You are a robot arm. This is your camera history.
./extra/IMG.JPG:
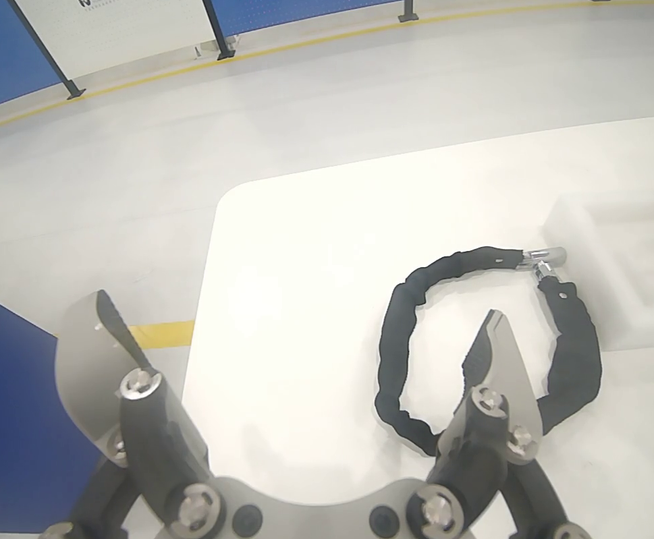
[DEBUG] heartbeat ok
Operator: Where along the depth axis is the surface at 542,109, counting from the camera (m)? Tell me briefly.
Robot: 1.64 m from the camera.
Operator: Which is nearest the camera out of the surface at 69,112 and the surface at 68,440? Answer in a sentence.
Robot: The surface at 68,440 is closer to the camera.
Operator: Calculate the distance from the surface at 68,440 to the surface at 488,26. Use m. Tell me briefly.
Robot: 3.12 m or so.
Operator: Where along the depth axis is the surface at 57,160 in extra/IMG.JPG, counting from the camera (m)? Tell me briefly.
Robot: 2.08 m or so.
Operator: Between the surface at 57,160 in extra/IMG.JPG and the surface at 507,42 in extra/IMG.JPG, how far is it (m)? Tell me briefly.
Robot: Just about 3.02 m.
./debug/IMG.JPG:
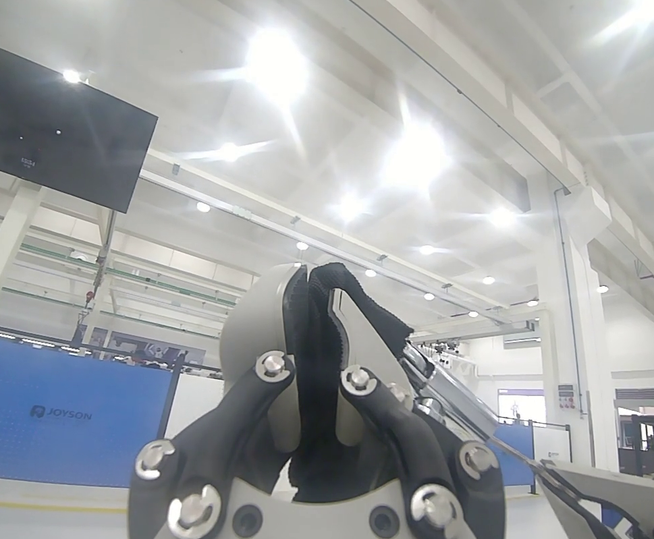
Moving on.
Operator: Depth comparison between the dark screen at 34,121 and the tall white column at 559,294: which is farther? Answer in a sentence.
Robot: My answer is the tall white column.
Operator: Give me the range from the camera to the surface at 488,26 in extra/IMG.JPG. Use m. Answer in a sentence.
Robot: Its depth is about 2.27 m.
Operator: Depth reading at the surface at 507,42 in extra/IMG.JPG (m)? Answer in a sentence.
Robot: I'd say 2.10 m.
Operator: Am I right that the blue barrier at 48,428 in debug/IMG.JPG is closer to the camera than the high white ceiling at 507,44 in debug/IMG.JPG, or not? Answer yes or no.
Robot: yes
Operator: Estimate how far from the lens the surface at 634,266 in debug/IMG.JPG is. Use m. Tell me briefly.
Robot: Roughly 7.41 m.
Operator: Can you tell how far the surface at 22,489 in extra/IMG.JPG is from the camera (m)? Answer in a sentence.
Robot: I'd say 0.57 m.
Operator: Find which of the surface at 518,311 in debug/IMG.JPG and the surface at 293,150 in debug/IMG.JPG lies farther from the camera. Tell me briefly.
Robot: The surface at 518,311 in debug/IMG.JPG.
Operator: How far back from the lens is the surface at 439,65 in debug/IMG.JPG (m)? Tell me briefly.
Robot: Roughly 3.90 m from the viewpoint.
